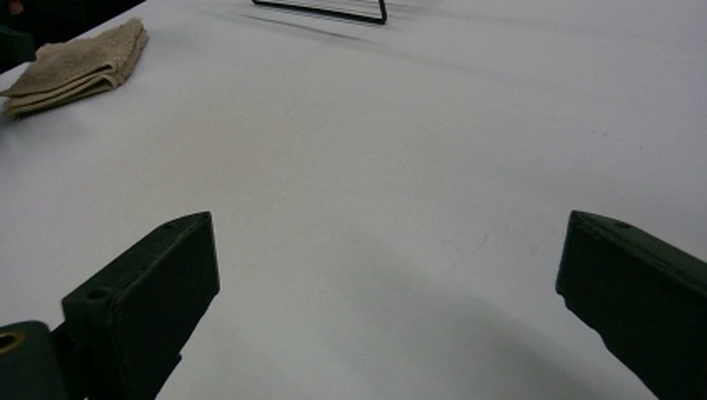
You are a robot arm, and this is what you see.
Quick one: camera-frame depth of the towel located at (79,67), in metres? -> 0.365 m.
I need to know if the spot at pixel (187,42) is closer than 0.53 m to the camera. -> Yes.
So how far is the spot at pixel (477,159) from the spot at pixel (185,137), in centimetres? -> 20.2 cm.
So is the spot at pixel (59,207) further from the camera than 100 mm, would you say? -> Yes.
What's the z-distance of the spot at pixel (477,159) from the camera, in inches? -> 7.1 in.
